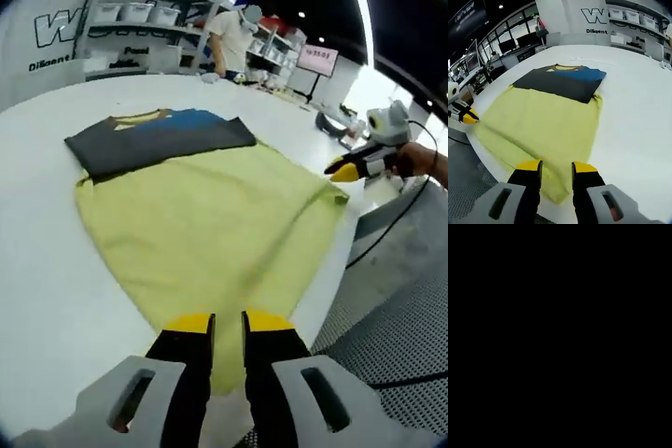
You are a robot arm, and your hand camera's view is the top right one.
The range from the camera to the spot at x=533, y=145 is 6.6 inches.
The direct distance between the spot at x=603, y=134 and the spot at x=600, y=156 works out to 1.7 inches.
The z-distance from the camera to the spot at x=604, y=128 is 6.8 inches.
